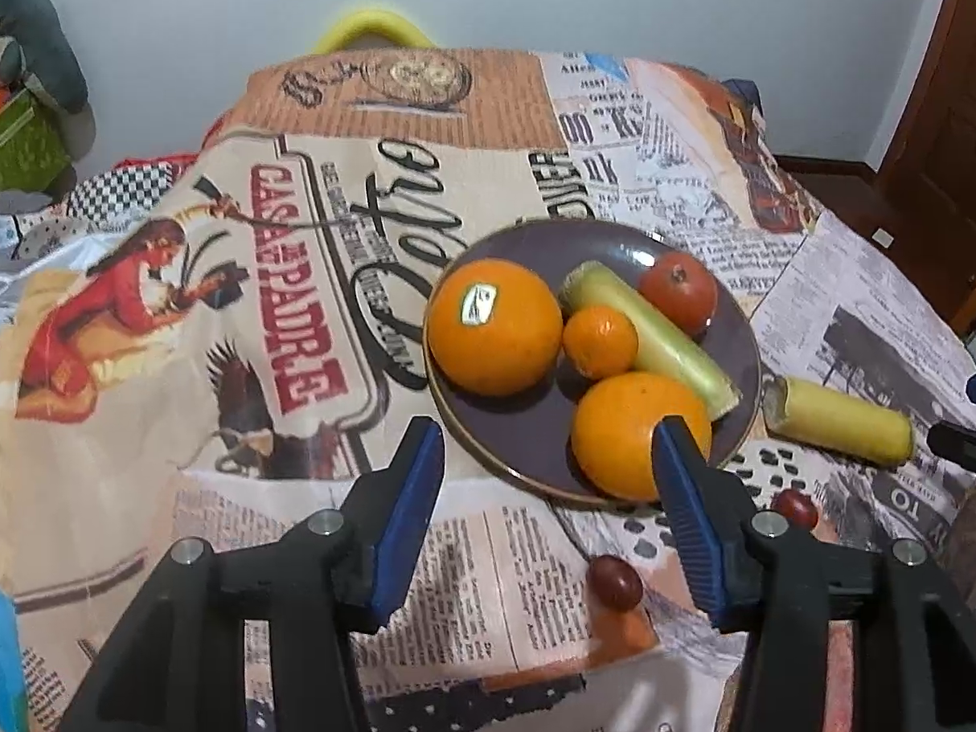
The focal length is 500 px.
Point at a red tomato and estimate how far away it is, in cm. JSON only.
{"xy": [678, 291], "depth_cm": 26.7}
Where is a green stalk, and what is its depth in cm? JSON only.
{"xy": [650, 339], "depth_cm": 24.6}
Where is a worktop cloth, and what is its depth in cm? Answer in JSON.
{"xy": [148, 363], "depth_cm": 20.6}
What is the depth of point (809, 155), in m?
1.815
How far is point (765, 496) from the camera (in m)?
0.231
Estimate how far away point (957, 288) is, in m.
1.466
